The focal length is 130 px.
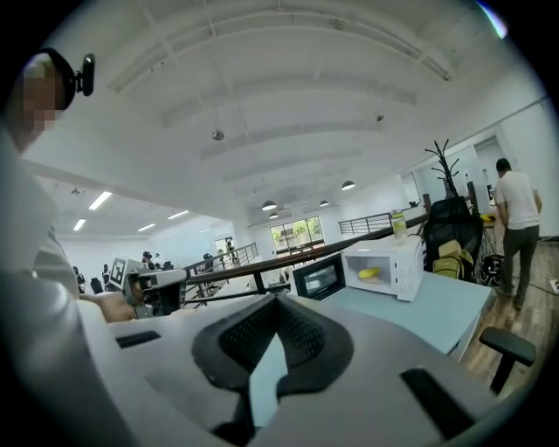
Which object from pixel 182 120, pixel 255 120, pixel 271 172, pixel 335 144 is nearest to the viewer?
pixel 182 120

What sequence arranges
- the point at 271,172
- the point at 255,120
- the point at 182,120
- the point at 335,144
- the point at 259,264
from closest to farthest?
the point at 259,264
the point at 182,120
the point at 255,120
the point at 335,144
the point at 271,172

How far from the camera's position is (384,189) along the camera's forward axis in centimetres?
416.0

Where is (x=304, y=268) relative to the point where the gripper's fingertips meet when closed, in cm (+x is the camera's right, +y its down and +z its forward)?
(13.5, 16.8, 54.9)

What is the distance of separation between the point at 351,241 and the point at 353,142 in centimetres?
443.1

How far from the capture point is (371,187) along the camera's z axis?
4.80 meters

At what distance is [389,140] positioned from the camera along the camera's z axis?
10.144ft

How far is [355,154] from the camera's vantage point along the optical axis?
4430 millimetres

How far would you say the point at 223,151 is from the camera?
3.00 m

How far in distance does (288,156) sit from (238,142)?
1723 millimetres

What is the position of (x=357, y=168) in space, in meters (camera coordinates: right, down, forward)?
(3.425, -2.526, 5.043)

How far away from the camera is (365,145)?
390.0cm

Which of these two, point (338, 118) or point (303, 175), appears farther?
point (303, 175)

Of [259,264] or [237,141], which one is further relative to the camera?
[237,141]

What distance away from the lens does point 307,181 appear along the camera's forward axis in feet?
18.94

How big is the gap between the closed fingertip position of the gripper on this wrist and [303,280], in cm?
61.4

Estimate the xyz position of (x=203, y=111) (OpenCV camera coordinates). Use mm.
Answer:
(-1337, -2024, 1710)

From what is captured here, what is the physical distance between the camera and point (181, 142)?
2.17m

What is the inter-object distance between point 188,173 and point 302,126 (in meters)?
3.33

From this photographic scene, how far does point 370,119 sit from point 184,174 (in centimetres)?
542.9

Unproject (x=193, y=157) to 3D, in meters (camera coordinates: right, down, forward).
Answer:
(-2.176, -1.721, 2.780)

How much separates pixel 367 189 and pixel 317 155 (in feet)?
9.12

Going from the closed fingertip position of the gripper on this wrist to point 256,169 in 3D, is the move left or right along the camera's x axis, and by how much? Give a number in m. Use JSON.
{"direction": "left", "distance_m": 0.785}

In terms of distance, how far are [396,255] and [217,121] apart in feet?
10.56

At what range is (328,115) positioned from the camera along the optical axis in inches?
100.58

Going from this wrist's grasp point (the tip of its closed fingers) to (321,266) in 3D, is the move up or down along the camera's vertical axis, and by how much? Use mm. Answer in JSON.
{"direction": "down", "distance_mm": 176}

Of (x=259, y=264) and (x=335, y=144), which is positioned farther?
(x=335, y=144)
